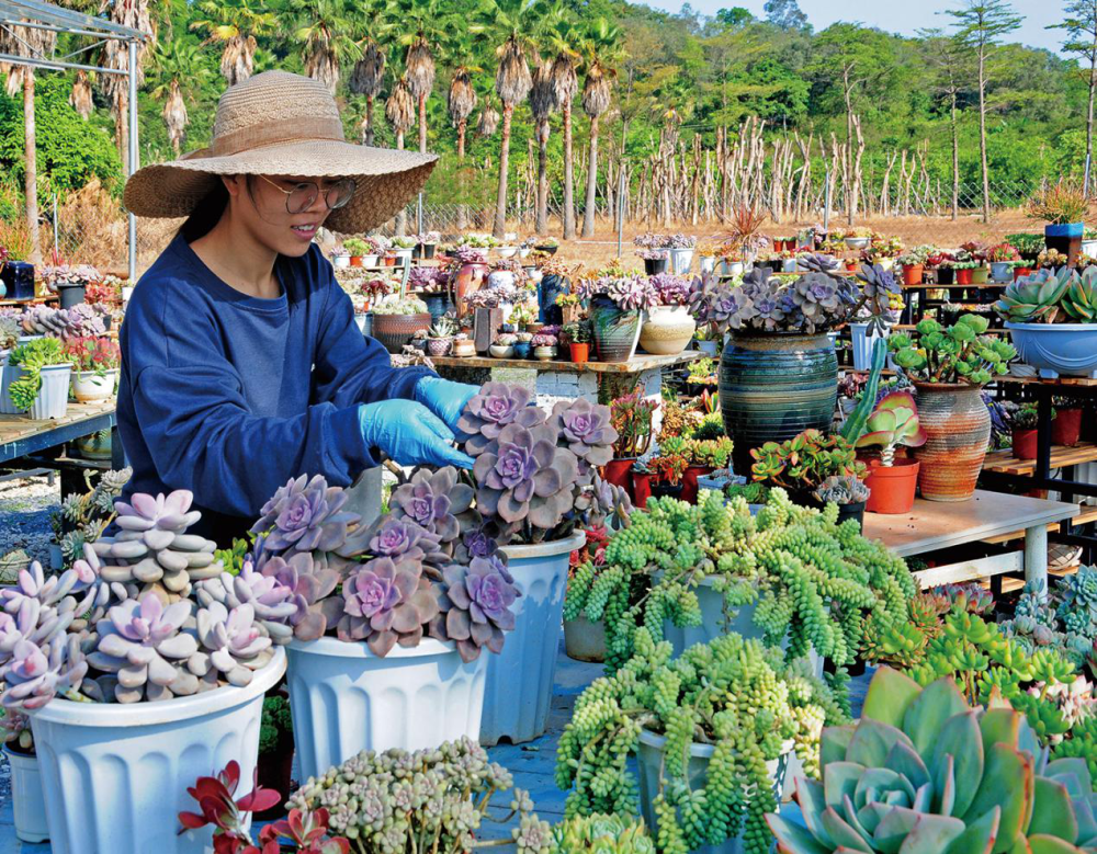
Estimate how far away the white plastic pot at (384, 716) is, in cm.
174.8
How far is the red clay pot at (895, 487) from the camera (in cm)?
307.8
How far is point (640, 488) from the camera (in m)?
4.20
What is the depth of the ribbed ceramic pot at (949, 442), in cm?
317.4
